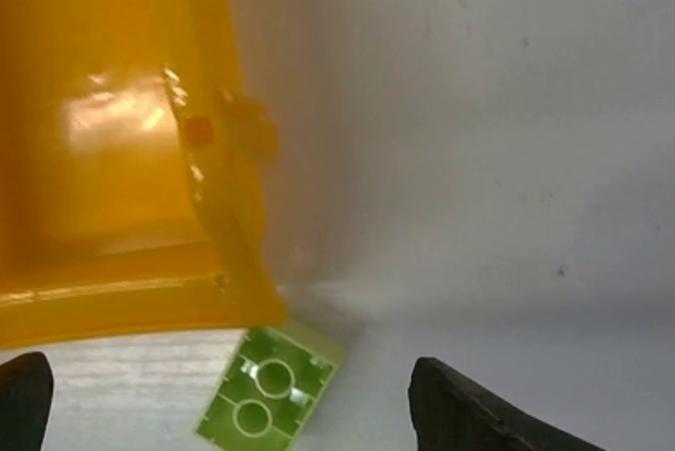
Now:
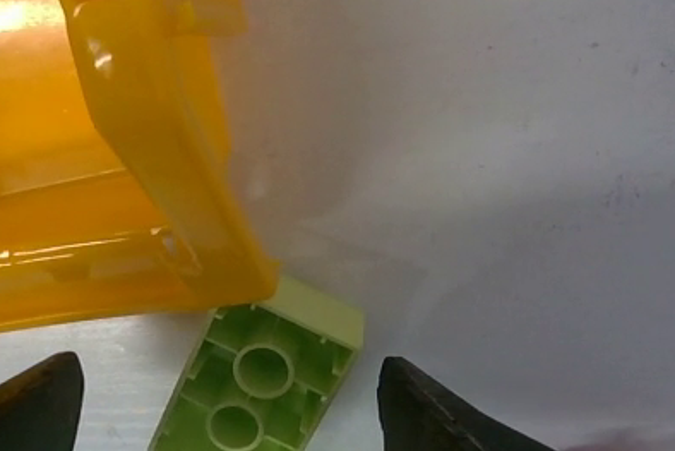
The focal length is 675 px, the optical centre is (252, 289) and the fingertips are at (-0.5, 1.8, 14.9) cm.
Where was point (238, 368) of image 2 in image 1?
[258, 375]
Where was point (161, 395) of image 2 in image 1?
[205, 392]
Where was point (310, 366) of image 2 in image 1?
[306, 377]
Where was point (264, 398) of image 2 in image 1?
[274, 398]
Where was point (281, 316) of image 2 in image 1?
[288, 340]
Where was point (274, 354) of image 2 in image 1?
[282, 367]
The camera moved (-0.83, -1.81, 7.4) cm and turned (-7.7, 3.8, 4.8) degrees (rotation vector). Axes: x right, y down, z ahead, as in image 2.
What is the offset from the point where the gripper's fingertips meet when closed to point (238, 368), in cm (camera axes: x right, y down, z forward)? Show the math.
Same point in image 1: (258, 375)
Lens distortion: small
Without the rotation = (258, 375) rotated by (7.7, -3.8, -4.8) degrees = (217, 285)
Shift in y = 285 − 368 = -83 px
Pixels from centre = 285 − 289 = -4 px
Depth = (focal length × move down − pixels from centre × move ahead) ÷ shift = (675 × (-1.81) − (-4) × 7.4) ÷ (-83) = (-1221.75 − (-29.6)) ÷ (-83) = -1192.15 ÷ (-83) = 14.4 cm
Right of the camera = (x − centre x) × depth ÷ focal length = (238 − 252) × 14.4 ÷ 675 = -0.3 cm
Down from the camera = (y − centre y) × depth ÷ focal length = (368 − 289) × 14.4 ÷ 675 = 1.7 cm
From the fingertips = (right, down, depth) − fingertips = (-0.3, 1.7, 14.4) − (-0.5, 1.8, 14.9) = (0.2, -0.1, -0.5) cm
Would closing now pinch that exact spot? yes
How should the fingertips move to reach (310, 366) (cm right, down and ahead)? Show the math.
Same point in image 1: (306, 377)
Lens distortion: small
Without the rotation = (306, 377) rotated by (7.7, -3.8, -4.8) degrees = (264, 283)
Shift in y = 283 − 366 = -83 px
Pixels from centre = 283 − 289 = -6 px
Depth = (focal length × move down − pixels from centre × move ahead) ÷ shift = (675 × (-1.81) − (-6) × 7.4) ÷ (-83) = (-1221.75 − (-44.4)) ÷ (-83) = -1177.35 ÷ (-83) = 14.2 cm
Right of the camera = (x − centre x) × depth ÷ focal length = (310 − 252) × 14.2 ÷ 675 = 1.2 cm
Down from the camera = (y − centre y) × depth ÷ focal length = (366 − 289) × 14.2 ÷ 675 = 1.6 cm
From the fingertips = (right, down, depth) − fingertips = (1.2, 1.6, 14.2) − (-0.5, 1.8, 14.9) = (1.7, -0.2, -0.7) cm
Would closing now pinch that exact spot? yes
